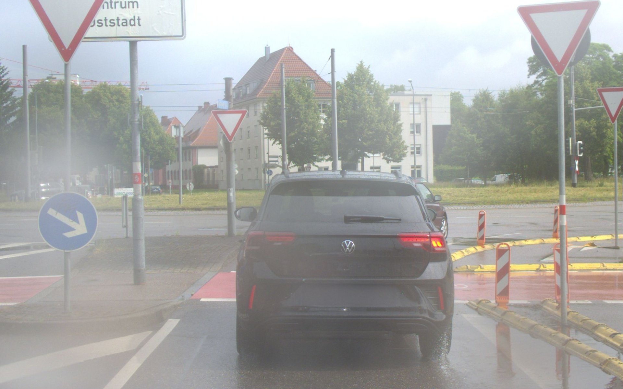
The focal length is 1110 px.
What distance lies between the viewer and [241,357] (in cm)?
843

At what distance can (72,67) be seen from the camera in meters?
11.2

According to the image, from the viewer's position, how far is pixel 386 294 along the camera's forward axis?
827 centimetres

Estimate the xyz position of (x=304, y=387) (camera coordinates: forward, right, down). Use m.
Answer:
(8.17, -0.03, 1.44)

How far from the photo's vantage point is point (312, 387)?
26.8 ft

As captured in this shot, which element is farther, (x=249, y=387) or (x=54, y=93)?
(x=54, y=93)

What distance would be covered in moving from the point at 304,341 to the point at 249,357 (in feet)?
1.44

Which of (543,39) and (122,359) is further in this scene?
(543,39)

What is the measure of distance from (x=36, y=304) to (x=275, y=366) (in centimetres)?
593

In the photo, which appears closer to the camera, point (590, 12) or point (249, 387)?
point (249, 387)

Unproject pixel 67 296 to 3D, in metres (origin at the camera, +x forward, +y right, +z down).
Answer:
(14.47, -3.14, 1.37)

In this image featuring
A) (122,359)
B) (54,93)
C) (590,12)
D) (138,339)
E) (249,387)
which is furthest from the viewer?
(54,93)

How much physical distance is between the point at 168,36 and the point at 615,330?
7587mm

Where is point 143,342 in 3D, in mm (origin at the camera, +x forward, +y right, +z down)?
(10112, -1508, 1377)

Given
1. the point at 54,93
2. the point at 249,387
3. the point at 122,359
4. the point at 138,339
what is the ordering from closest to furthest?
the point at 249,387 → the point at 122,359 → the point at 138,339 → the point at 54,93

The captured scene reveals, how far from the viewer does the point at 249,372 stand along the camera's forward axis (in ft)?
27.5

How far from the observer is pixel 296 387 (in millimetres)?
8408

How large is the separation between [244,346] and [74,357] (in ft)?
5.49

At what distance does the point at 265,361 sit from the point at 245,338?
24 centimetres

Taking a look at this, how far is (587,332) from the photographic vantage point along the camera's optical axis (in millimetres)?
9870

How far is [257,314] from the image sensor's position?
845 centimetres

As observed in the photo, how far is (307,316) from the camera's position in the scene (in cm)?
832

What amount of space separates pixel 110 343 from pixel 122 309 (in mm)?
512
